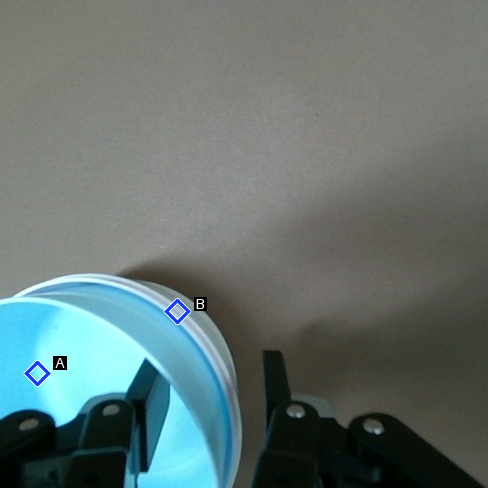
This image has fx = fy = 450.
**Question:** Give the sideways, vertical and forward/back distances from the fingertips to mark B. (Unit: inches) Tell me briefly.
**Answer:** Mark B is 0.7 inches left, 0.7 inches up and 0.7 inches forward.

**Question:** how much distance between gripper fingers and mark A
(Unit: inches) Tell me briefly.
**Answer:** I'd put it at 3.6 inches.

